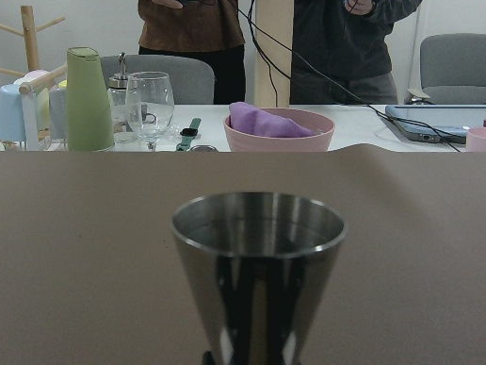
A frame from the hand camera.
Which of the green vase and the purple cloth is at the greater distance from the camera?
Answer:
That would be the purple cloth.
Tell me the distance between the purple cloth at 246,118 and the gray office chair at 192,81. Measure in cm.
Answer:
Just about 55.5 cm.
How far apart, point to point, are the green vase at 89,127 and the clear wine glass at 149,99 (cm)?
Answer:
Close to 9.8 cm.
